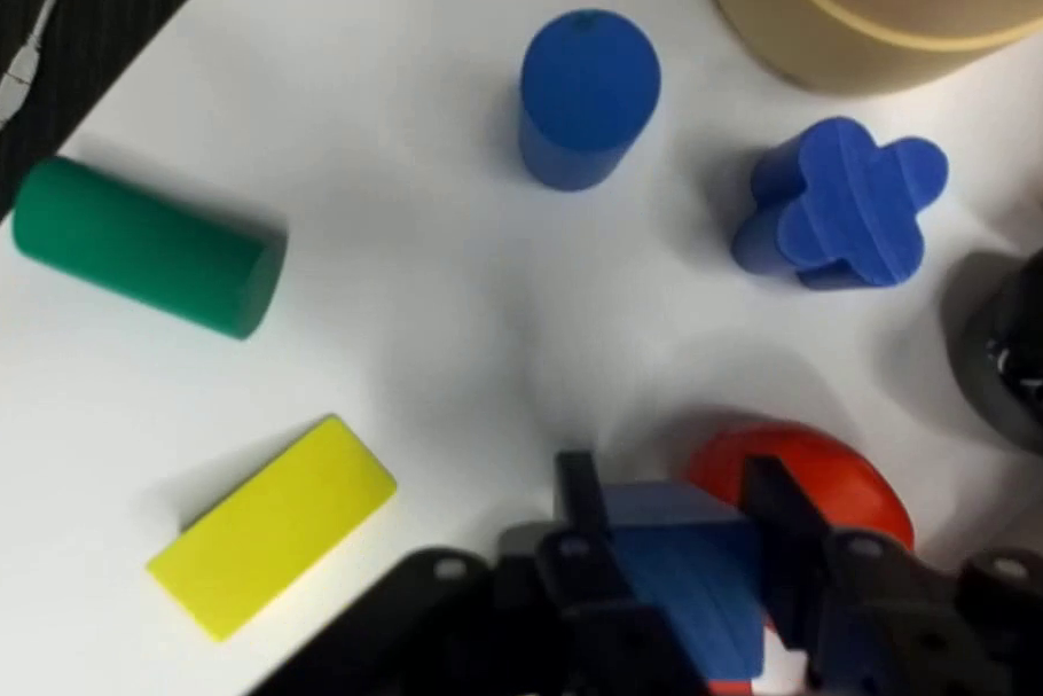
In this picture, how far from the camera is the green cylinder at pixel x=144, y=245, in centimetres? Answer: around 21.8 cm
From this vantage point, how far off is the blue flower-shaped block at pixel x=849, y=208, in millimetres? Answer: around 199 mm
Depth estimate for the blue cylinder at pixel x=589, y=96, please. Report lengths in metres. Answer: around 0.174 m
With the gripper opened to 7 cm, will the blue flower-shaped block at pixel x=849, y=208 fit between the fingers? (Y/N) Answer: Y
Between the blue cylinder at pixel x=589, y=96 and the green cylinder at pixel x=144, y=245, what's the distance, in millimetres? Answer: around 122 mm
